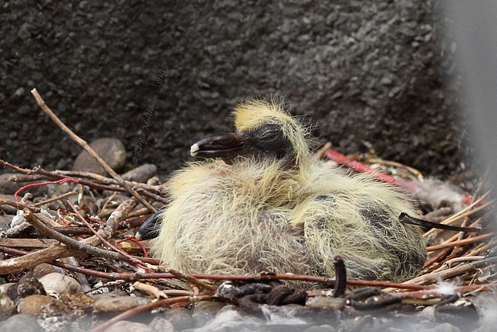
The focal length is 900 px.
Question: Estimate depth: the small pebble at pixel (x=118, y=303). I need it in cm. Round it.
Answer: 33 cm

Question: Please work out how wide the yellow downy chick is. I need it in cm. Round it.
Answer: 7 cm

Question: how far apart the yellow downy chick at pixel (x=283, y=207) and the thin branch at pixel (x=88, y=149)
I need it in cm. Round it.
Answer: 11 cm

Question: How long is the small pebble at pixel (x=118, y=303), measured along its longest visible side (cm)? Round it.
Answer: 2 cm

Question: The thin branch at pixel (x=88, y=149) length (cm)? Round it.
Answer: 9 cm

